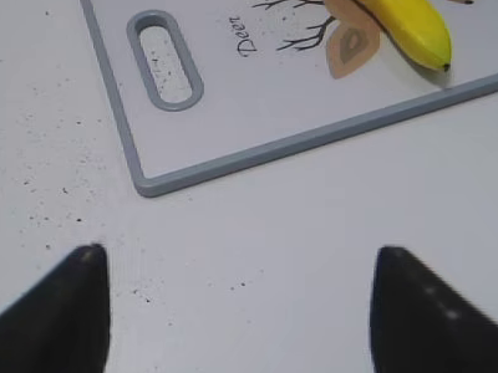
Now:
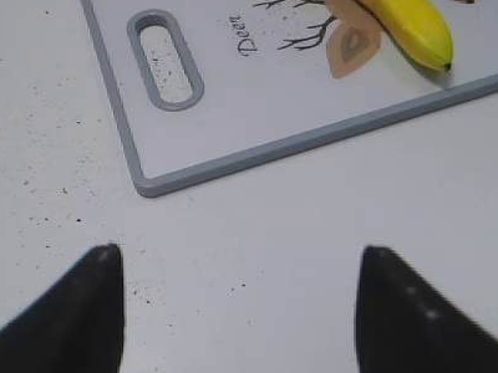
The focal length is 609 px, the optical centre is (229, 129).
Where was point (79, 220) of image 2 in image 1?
[79, 220]
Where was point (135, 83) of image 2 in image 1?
[134, 84]
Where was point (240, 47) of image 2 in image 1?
[240, 48]
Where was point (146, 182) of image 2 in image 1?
[146, 181]
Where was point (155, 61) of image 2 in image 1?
[154, 61]
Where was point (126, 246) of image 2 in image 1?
[125, 246]
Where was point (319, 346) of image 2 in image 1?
[319, 345]
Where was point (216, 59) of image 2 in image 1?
[215, 59]
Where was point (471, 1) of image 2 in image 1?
[469, 2]
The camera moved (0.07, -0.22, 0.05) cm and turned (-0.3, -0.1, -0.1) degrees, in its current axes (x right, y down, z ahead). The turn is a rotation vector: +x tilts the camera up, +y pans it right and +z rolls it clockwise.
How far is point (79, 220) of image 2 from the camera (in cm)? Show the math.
In image 1: (79, 220)
Lens distortion: small
Corrected for the turn = (79, 220) rotated by (0.3, 0.1, 0.1) degrees = (80, 216)
Disparity in y = 216 - 220 = -4 px, too small to triangulate
Depth by eye ≈ 38.6 cm
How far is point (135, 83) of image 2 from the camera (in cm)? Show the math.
In image 1: (134, 84)
Lens distortion: small
Corrected for the turn = (134, 84) rotated by (0.3, 0.1, 0.1) degrees = (135, 81)
Disparity in y = 81 - 83 = -2 px, too small to triangulate
Depth by eye ≈ 45.4 cm
